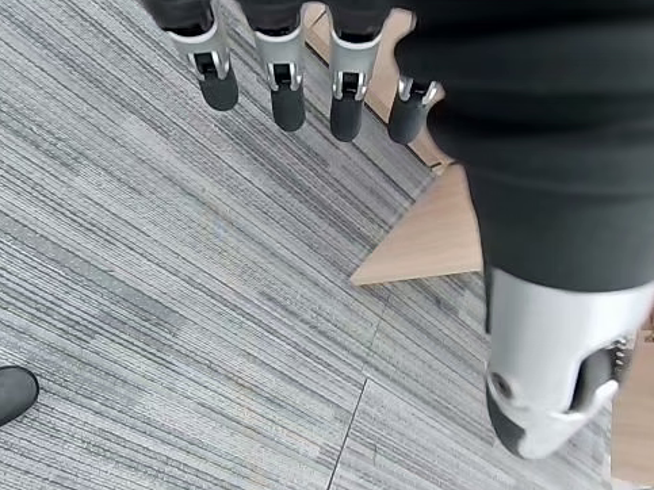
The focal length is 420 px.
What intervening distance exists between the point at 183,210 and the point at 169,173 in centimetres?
5.9

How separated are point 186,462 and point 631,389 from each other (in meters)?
1.202

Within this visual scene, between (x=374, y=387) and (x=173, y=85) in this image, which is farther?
(x=374, y=387)

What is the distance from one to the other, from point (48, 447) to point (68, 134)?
39.8 cm

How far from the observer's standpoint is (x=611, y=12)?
48 mm

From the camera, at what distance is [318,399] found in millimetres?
728

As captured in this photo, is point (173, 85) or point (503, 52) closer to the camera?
point (503, 52)

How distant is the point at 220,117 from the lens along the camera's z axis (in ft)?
2.300

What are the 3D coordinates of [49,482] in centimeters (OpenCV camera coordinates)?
(-33.1, 28.4, 49.6)

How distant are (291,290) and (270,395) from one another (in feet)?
0.575

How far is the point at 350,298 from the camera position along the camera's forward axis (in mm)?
803

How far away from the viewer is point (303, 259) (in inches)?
29.72

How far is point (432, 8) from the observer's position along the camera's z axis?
0.061 m

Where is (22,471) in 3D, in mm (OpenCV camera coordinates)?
(-355, 264, 483)

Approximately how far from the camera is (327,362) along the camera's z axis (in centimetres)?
75.0

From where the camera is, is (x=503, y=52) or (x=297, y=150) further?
(x=297, y=150)

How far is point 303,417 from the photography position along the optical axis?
0.707 metres

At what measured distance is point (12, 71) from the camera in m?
0.537

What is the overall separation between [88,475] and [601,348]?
625 mm

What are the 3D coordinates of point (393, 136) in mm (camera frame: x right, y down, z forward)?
(28, -47, 180)

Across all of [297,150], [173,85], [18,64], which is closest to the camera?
[18,64]

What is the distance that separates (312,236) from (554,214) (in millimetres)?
711

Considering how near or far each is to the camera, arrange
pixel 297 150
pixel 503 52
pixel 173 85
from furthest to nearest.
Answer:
1. pixel 297 150
2. pixel 173 85
3. pixel 503 52
